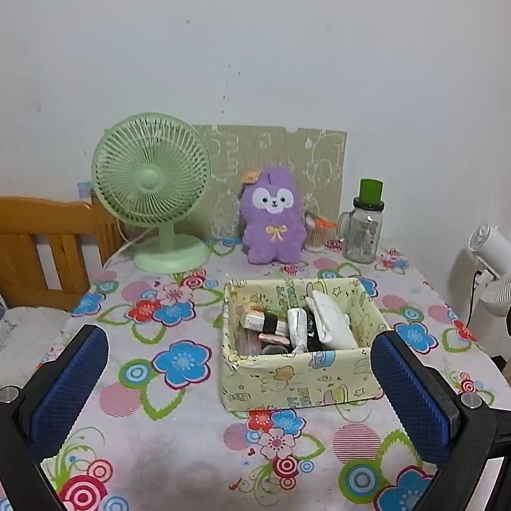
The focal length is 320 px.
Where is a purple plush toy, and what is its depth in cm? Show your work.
Pixel: (269, 203)
Endpoints: (267, 168), (277, 260)
Size in the image = √((277 − 267)² + (260 − 168)²) = 93 px
Physical size ≈ 21.6 cm
Depth = focal length × physical size ÷ size in the image = 320 × 21.6 ÷ 93 = 74.3 cm
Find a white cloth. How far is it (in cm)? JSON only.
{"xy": [15, 350], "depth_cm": 49.3}
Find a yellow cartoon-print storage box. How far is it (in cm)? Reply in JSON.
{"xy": [312, 378], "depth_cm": 30.9}
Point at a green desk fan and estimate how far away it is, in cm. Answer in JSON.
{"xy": [152, 166], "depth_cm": 51.4}
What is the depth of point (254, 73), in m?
0.660
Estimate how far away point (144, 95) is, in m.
0.672
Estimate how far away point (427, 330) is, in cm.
45.8
